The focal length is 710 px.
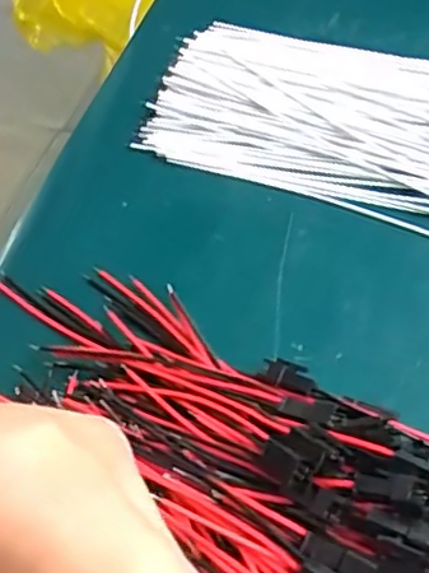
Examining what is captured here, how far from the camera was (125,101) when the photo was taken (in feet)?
1.001

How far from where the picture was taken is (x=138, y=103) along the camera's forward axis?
0.988ft

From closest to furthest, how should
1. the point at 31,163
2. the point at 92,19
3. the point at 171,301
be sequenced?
the point at 171,301 → the point at 92,19 → the point at 31,163

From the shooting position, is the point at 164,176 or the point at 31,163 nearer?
the point at 164,176

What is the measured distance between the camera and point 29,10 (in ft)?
2.481

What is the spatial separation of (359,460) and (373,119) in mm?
155

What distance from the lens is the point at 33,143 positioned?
138.0 centimetres

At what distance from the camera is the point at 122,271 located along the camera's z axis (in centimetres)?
26.3

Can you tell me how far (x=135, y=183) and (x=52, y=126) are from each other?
1126mm

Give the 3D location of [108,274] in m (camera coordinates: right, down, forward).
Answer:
(-0.039, -0.004, 0.265)

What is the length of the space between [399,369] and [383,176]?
83 millimetres

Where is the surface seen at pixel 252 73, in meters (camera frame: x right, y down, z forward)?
(0.016, -0.090, 0.303)

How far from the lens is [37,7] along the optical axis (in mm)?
769

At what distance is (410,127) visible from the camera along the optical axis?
0.926ft

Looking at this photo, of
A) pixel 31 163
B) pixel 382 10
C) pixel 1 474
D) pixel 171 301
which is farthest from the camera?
pixel 31 163

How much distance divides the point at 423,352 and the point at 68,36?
65.1cm

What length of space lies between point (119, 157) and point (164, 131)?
0.073 feet

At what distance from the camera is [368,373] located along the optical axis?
234 mm

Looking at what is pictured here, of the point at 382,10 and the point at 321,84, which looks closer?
the point at 321,84

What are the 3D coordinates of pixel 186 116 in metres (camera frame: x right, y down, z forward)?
(-0.012, -0.071, 0.300)

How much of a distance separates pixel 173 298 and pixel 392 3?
242 mm

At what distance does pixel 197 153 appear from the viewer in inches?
11.61

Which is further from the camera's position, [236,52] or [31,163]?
[31,163]
